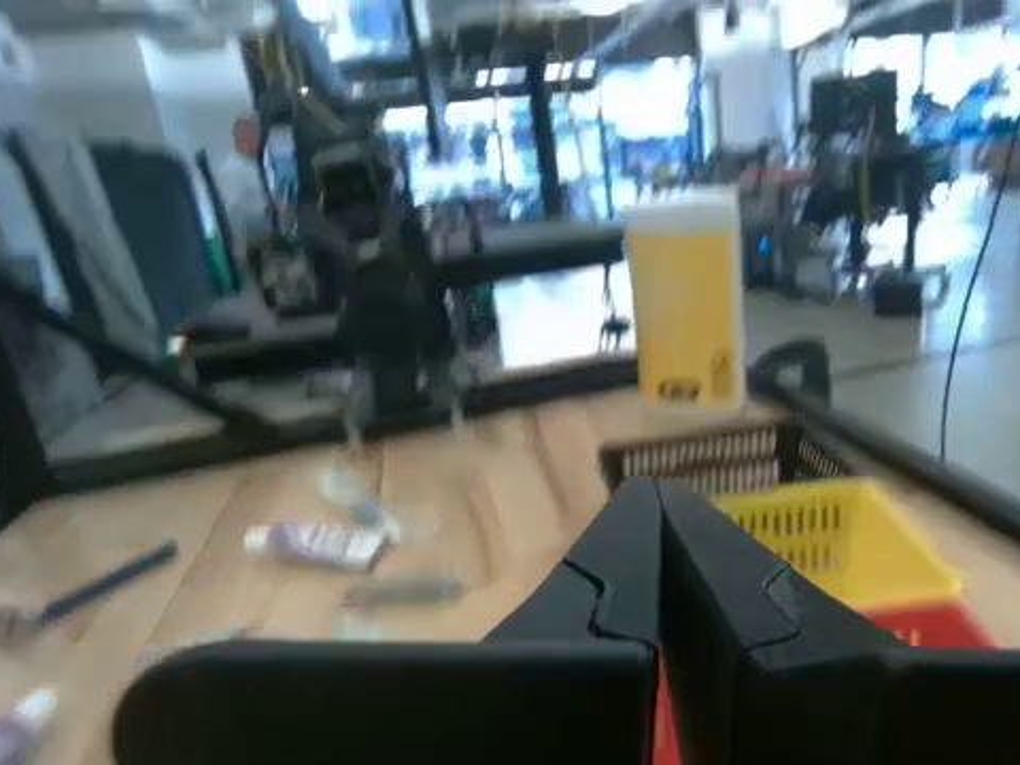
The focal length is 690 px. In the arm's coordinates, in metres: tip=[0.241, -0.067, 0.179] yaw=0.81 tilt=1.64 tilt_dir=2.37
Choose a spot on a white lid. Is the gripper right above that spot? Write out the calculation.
White lid: pixel (35, 710)
Where the gripper would land: below the image
Error right in the image ≈ -0.319 m
Error up in the image ≈ 0.188 m
Image right, in the arm's axes = (cos(yaw), sin(yaw)) = (cos(0.81), sin(0.81)) = (0.689, 0.724)
Image up, in the arm's axes = (-sin(yaw), cos(yaw)) = (-0.724, 0.689)
Move = error right * image right + error up * image up = -0.319 * (0.689, 0.724) + 0.188 * (-0.724, 0.689) = (-0.356, -0.101) m
Goal = tip + move = (0.241, -0.067) + (-0.356, -0.101) = (-0.115, -0.168) m
Length of the move = sqrt((-0.356)^2 + (-0.101)^2) = 0.370 m
Lined up (within 0.02 m)? 0.370 >= 0.02, so no
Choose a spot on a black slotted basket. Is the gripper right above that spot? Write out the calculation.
Black slotted basket: pixel (753, 457)
Where the gripper would land: below the image
Error right in the image ≈ 0.089 m
Error up in the image ≈ 0.383 m
Image right, in the arm's axes = (cos(yaw), sin(yaw)) = (cos(0.81), sin(0.81)) = (0.689, 0.724)
Image up, in the arm's axes = (-sin(yaw), cos(yaw)) = (-0.724, 0.689)
Move = error right * image right + error up * image up = 0.089 * (0.689, 0.724) + 0.383 * (-0.724, 0.689) = (-0.216, 0.328) m
Goal = tip + move = (0.241, -0.067) + (-0.216, 0.328) = (0.025, 0.261) m
Length of the move = sqrt((-0.216)^2 + 0.328^2) = 0.393 m
Lined up (within 0.02 m)? 0.393 >= 0.02, so no
